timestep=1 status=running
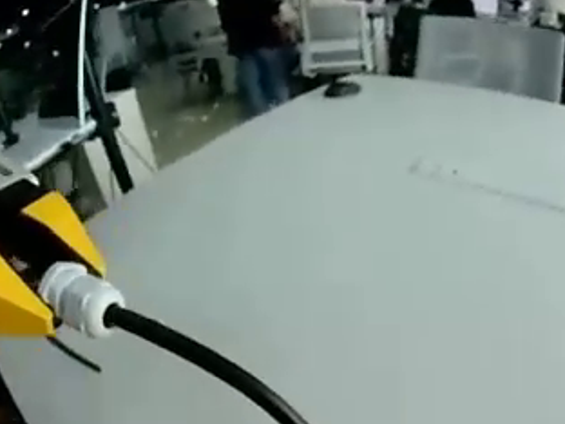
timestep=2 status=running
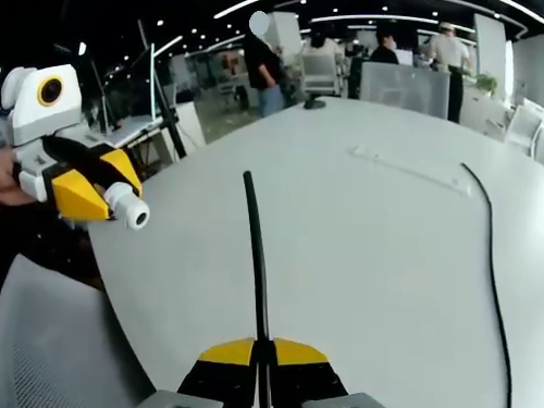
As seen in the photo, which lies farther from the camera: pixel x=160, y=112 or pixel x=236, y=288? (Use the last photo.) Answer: pixel x=160, y=112
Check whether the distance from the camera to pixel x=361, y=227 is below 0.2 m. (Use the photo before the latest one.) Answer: No
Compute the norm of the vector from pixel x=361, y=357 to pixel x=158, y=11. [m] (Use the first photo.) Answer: 5.547
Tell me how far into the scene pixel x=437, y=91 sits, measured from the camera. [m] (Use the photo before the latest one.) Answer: 0.957
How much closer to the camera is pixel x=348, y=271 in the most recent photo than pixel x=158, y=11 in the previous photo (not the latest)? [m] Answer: 4.357
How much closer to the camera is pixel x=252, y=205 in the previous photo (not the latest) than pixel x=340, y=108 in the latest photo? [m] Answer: 0.362
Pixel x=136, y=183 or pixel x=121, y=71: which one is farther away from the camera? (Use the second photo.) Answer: pixel x=121, y=71
